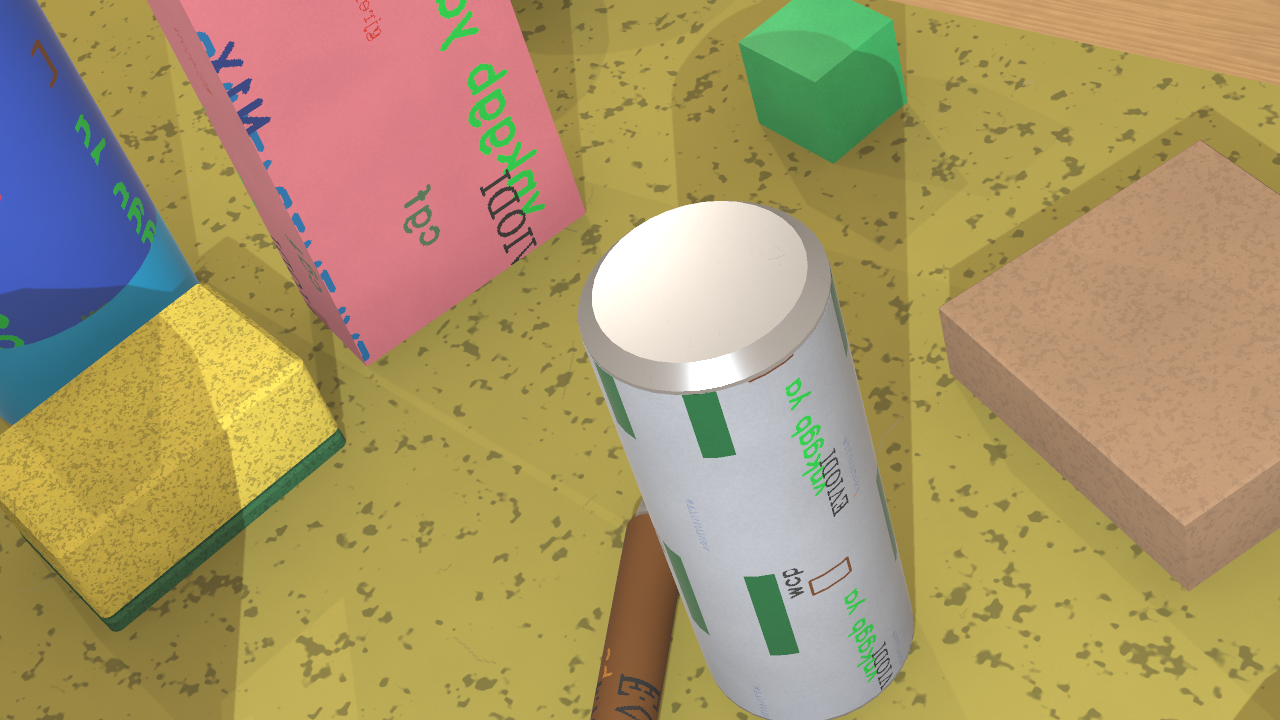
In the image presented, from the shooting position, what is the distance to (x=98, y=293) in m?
0.587

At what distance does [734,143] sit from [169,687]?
0.241 meters

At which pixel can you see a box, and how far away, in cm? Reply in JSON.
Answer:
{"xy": [1146, 358], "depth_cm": 50.0}

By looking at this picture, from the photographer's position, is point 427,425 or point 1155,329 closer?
point 1155,329

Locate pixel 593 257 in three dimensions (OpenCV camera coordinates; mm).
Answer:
(-14, -32, 613)

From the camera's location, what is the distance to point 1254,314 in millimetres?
501

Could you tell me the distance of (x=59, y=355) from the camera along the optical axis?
59.2 centimetres

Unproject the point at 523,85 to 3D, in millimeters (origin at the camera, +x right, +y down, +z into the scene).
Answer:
(-34, -80, 583)

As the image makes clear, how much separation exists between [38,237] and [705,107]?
214 mm

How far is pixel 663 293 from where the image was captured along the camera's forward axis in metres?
0.405

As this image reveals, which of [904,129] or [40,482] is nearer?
[40,482]

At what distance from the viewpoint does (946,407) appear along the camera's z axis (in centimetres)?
54.1

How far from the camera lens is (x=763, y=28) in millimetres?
613

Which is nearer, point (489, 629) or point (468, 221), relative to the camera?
point (489, 629)

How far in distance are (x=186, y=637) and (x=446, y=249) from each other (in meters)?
0.137

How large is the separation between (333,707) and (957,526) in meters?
0.170

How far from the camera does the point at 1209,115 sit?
59.1cm

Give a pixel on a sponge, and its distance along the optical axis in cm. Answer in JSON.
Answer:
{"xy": [163, 453], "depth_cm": 54.5}

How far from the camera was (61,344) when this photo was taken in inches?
23.21
